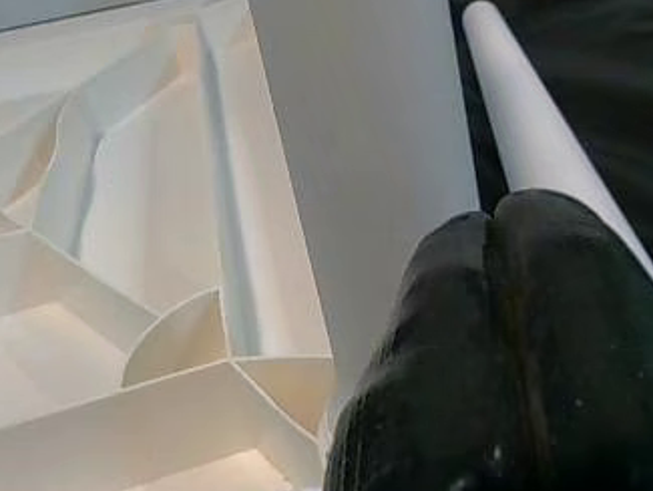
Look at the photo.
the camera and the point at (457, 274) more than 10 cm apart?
no

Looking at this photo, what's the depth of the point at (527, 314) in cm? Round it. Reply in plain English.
I'd say 7 cm.

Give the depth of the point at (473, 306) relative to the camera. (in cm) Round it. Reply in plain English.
Roughly 7 cm.

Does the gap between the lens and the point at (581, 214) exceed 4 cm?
yes

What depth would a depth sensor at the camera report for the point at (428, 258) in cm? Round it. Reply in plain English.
Close to 8 cm.

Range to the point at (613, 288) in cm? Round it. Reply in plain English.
Estimated at 7 cm.

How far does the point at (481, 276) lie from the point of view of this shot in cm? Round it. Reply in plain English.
Somewhere near 7 cm.

